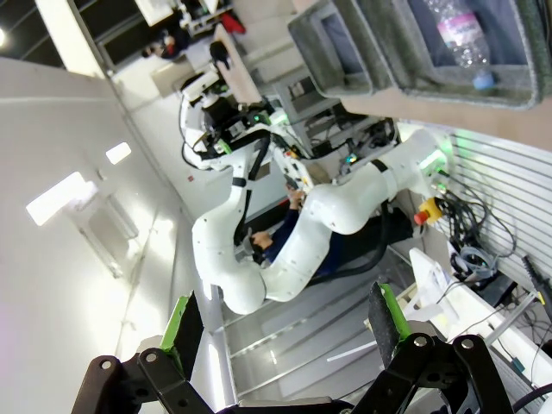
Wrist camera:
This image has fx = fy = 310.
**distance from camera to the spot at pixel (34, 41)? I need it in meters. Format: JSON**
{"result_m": 4.09}

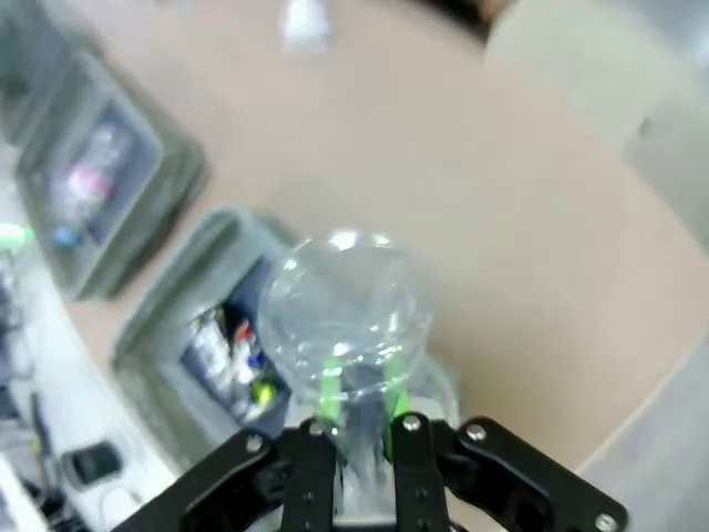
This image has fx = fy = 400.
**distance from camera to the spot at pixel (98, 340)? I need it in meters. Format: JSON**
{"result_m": 0.46}

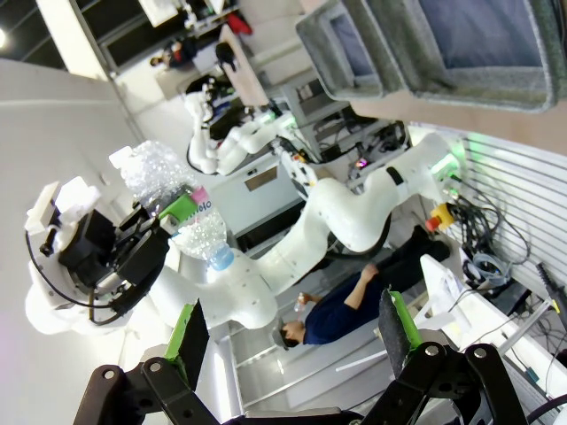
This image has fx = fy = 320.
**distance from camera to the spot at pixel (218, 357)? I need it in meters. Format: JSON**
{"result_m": 3.37}

